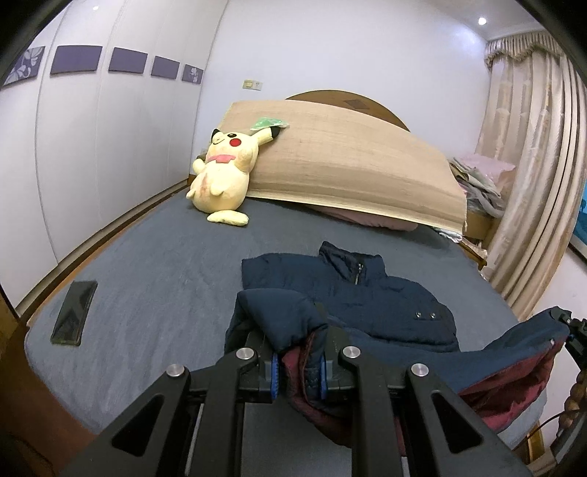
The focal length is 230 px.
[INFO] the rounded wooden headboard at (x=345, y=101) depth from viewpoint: 1.547 m
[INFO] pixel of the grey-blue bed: (x=165, y=264)
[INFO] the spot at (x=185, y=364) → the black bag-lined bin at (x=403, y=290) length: not in frame
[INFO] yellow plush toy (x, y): (x=223, y=176)
